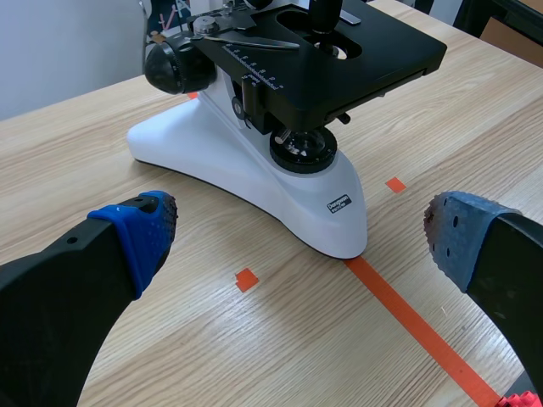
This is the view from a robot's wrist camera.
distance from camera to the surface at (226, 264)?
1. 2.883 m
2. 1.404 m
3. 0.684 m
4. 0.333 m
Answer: 4
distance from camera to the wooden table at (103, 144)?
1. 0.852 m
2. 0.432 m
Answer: 2
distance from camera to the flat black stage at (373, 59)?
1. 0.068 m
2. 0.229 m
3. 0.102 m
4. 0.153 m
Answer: 2
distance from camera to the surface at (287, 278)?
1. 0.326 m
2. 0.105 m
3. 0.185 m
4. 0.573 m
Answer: 1
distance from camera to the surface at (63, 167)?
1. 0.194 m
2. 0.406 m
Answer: 2
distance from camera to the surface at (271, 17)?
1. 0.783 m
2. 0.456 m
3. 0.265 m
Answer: 3
